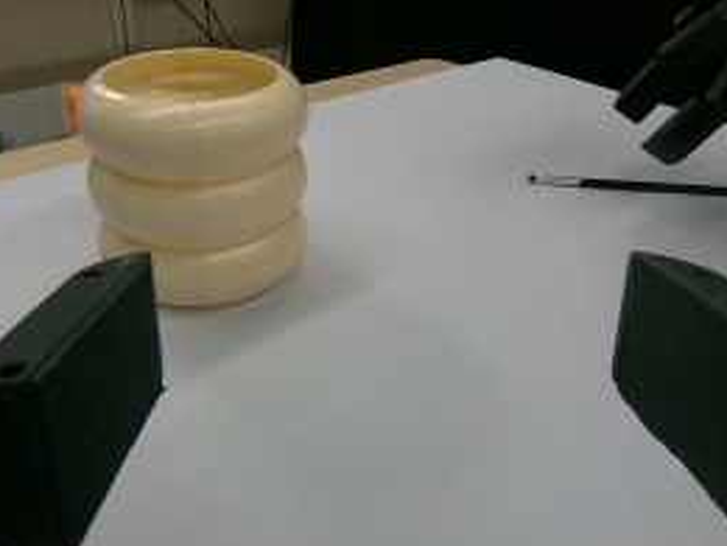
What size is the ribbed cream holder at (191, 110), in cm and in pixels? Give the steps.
Physical size ≈ 9.7 cm
Edges: (88, 177), (306, 177)
Size in pixels = 306 − 88 = 218 px
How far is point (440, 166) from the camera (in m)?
0.438
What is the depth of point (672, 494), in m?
0.213
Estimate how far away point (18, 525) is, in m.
0.068
